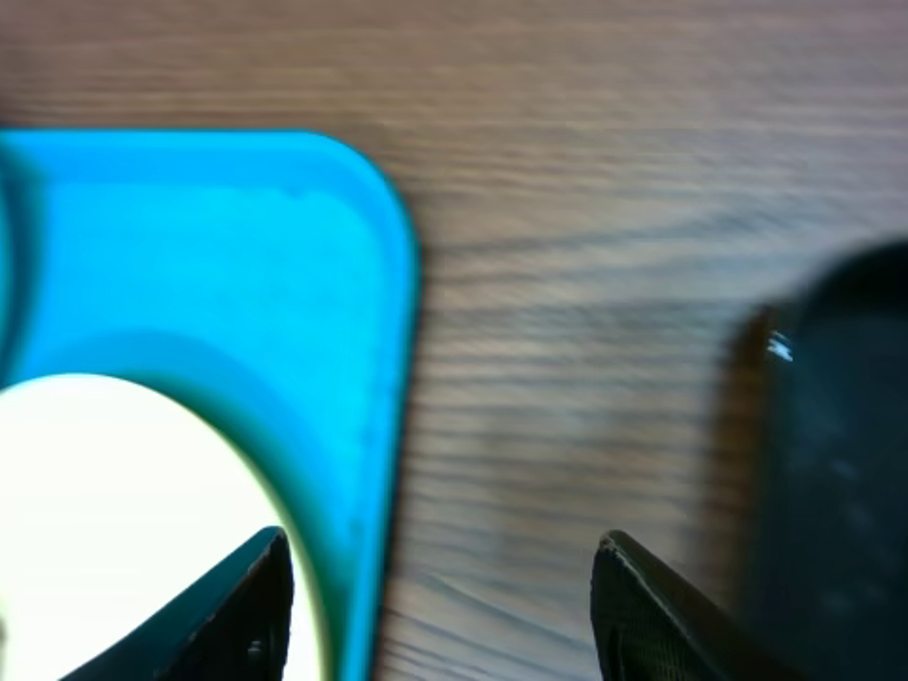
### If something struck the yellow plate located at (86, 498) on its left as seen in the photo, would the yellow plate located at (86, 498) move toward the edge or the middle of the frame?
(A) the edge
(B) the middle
(B)

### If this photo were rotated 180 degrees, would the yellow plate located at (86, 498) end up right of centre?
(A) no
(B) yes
(B)

